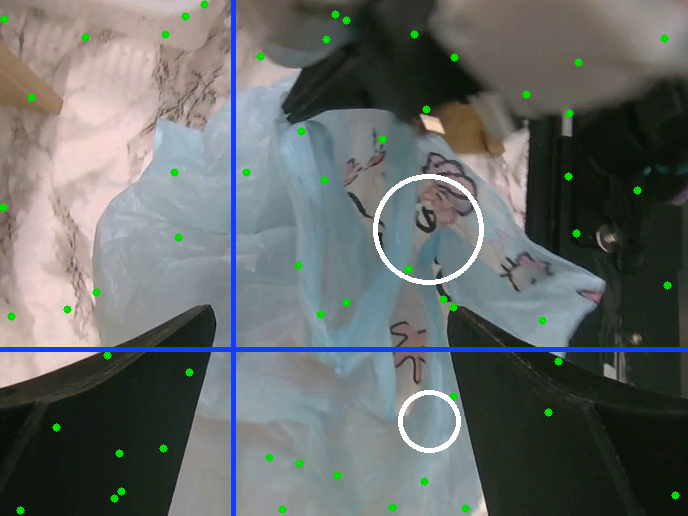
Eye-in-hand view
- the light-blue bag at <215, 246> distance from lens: 23.0 cm
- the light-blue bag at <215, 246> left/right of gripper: left
